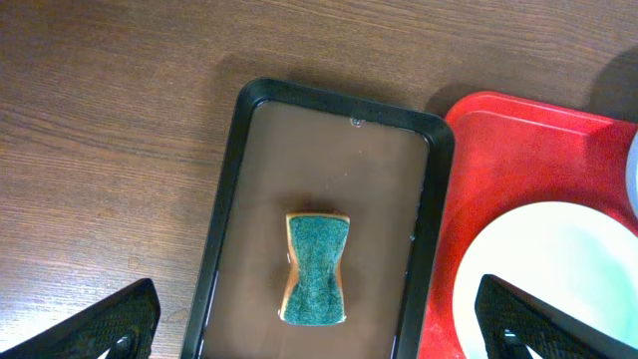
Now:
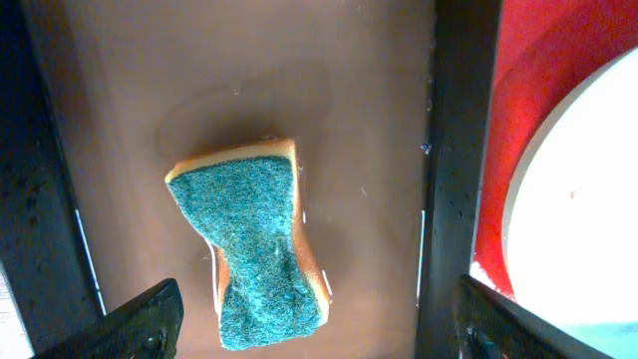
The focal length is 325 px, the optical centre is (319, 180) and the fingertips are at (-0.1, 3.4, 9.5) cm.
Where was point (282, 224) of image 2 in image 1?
[335, 256]
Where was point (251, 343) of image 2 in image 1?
[300, 321]
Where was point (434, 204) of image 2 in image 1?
[412, 268]
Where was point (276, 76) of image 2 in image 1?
[346, 186]
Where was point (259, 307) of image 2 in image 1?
[313, 297]
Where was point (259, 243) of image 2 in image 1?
[322, 261]
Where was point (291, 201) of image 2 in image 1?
[343, 244]
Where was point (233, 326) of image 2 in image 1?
[295, 307]
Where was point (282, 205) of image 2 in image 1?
[338, 245]
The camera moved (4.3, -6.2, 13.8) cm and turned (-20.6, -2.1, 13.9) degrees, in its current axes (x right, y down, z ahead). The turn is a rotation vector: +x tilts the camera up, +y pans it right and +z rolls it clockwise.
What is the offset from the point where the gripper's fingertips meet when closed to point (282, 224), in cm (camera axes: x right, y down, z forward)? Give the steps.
In image 1: (335, 256)
Lens distortion: small
With the camera's turn undone = (335, 256) rotated by (20.6, 2.1, -13.9) degrees = (350, 131)
Shift in y = 131 − 224 = -93 px
Pixels from centre = 131 − 180 = -49 px
Depth = (focal length × move down − pixels from centre × move ahead) / shift = (325 × (-6.2) − (-49) × 13.8) / (-93) = (-2015 − (-676.2)) / (-93) = -1338.8 / (-93) = 14.4 cm
Right of the camera = (x − centre x) × depth / focal length = (282 − 319) × 14.4 / 325 = -1.6 cm
Down from the camera = (y − centre y) × depth / focal length = (224 − 180) × 14.4 / 325 = 1.9 cm
From the fingertips = (right, down, depth) − fingertips = (-1.6, 1.9, 14.4) − (-0.1, 3.4, 9.5) = (-1.5, -1.5, 4.9) cm
Between the fingers? no
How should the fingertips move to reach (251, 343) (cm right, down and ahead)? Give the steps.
In image 1: (300, 321)
Lens distortion: small
With the camera's turn undone = (300, 321) rotated by (20.6, 2.1, -13.9) degrees = (331, 196)
Shift in y = 196 − 343 = -147 px
Pixels from centre = 196 − 180 = 16 px
Depth = (focal length × move down − pixels from centre × move ahead) / shift = (325 × (-6.2) − 16 × 13.8) / (-147) = (-2015 − 220.8) / (-147) = -2235.8 / (-147) = 15.2 cm
Right of the camera = (x − centre x) × depth / focal length = (251 − 319) × 15.2 / 325 = -3.2 cm
Down from the camera = (y − centre y) × depth / focal length = (343 − 180) × 15.2 / 325 = 7.6 cm
From the fingertips = (right, down, depth) − fingertips = (-3.2, 7.6, 15.2) − (-0.1, 3.4, 9.5) = (-3.1, 4.2, 5.7) cm
Between the fingers? no
